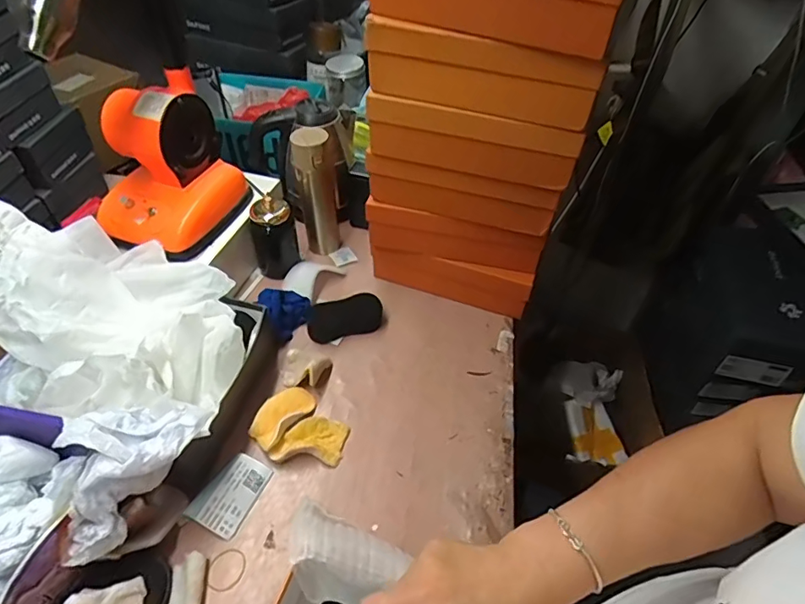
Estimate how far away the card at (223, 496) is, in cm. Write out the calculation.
Opposite edges: (252, 457), (206, 529)
True size ≈ 11.1 cm
Size in the image = √((252 − 206)² + (529 − 457)²) = 85 px
Focal length ≈ 500 px
Depth = focal length × true size ÷ size in the image = 500 × 11.1 ÷ 85 = 65.3 cm
